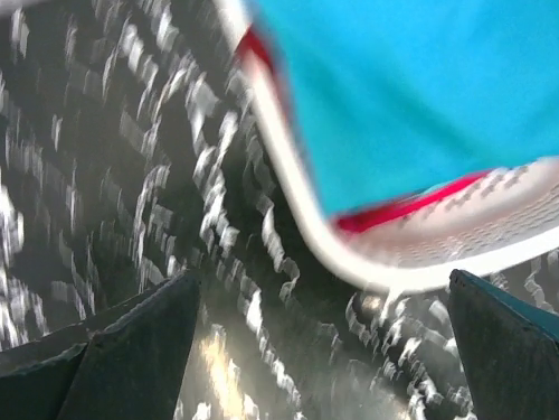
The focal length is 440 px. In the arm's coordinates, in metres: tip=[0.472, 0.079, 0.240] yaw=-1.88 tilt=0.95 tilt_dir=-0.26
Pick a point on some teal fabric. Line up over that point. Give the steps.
Teal fabric: pixel (437, 67)
Going straight down, the gripper lands at: (339, 270)
Error right in the picture ≈ 0.060 m
Error up in the picture ≈ 0.117 m
Picture right, in the arm's axes = (cos(yaw), sin(yaw)) = (cos(-1.88), sin(-1.88)) = (-0.304, -0.953)
Picture up, in the arm's axes = (-sin(yaw), cos(yaw)) = (0.953, -0.304)
Move = error right * picture right + error up * picture up = 0.060 * (-0.304, -0.953) + 0.117 * (0.953, -0.304) = (0.093, -0.093) m
Goal = tip + move = (0.472, 0.079) + (0.093, -0.093) = (0.565, -0.014) m
Distance to move = sqrt(0.093^2 + (-0.093)^2) = 0.132 m
Lined up to begin with (within 0.02 m)? 0.132 >= 0.02, so no
